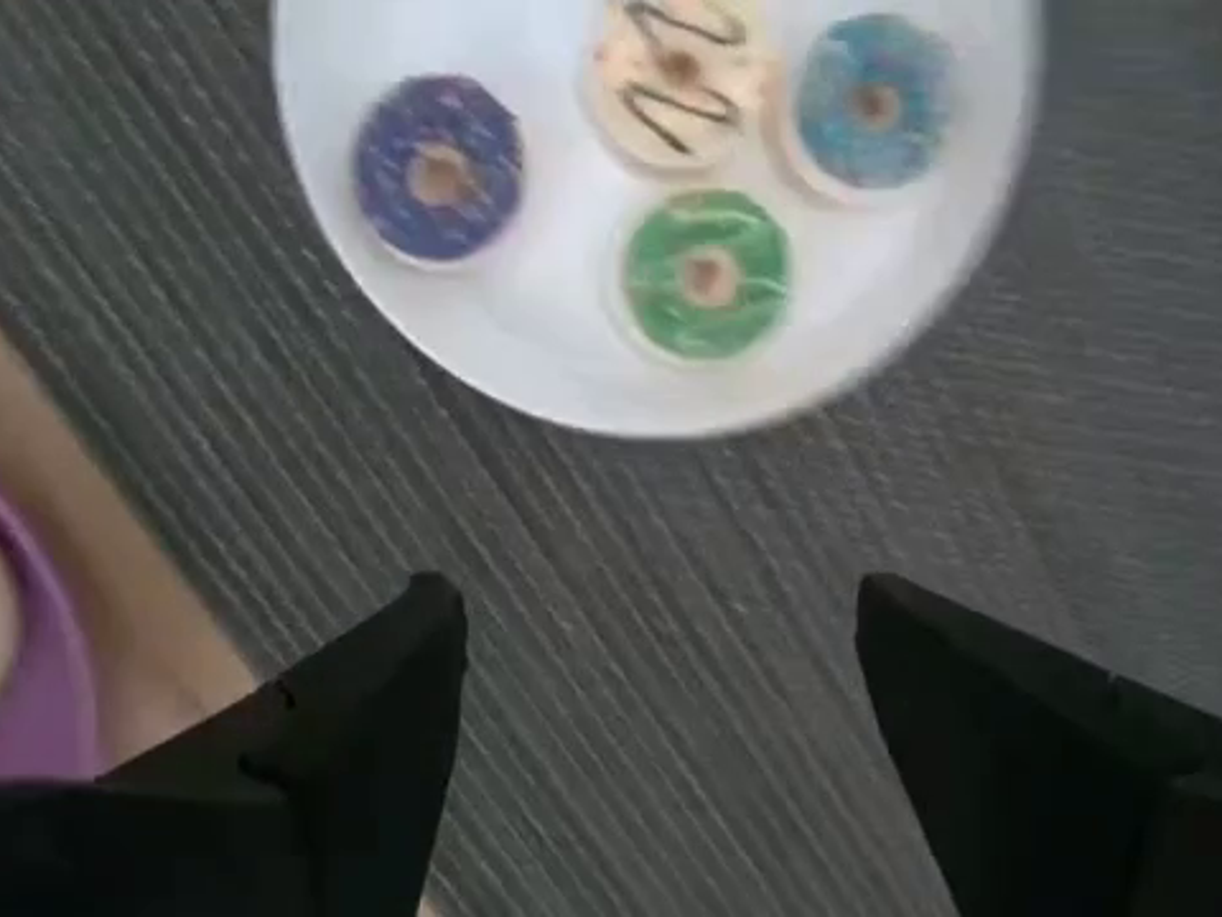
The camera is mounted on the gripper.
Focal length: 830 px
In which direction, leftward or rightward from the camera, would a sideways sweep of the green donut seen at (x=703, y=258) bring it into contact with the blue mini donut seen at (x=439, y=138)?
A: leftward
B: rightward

A: leftward

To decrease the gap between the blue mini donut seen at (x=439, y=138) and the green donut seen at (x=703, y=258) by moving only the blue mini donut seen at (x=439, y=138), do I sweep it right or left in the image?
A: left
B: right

B: right

